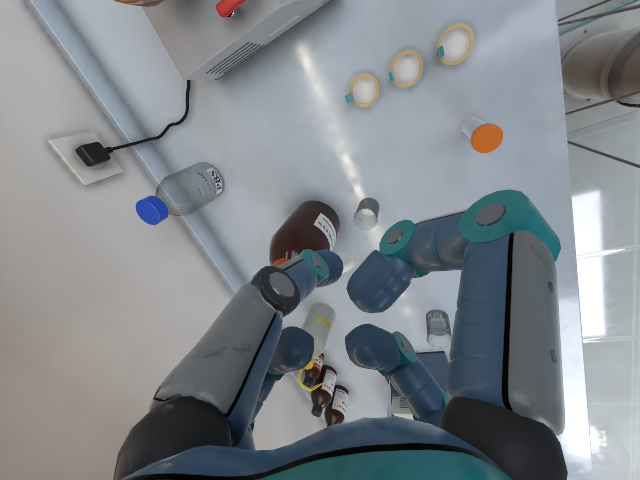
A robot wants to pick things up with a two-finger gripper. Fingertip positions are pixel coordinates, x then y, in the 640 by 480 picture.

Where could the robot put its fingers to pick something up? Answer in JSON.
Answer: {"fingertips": [[346, 108], [382, 75]]}

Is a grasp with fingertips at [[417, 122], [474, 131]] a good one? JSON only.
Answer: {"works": false, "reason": "finger_hits_object"}

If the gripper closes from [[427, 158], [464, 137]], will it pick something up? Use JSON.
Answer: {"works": false, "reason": "finger_hits_object"}

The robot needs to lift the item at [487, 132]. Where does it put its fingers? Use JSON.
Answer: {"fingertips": [[464, 151], [500, 116]]}

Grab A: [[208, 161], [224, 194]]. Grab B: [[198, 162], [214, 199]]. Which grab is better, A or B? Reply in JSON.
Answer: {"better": "A", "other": "misses"}

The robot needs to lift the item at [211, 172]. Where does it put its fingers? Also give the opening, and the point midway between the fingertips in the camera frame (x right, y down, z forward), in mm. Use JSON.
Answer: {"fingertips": [[210, 158], [228, 195]], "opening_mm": 88, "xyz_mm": [-224, -140, 611]}

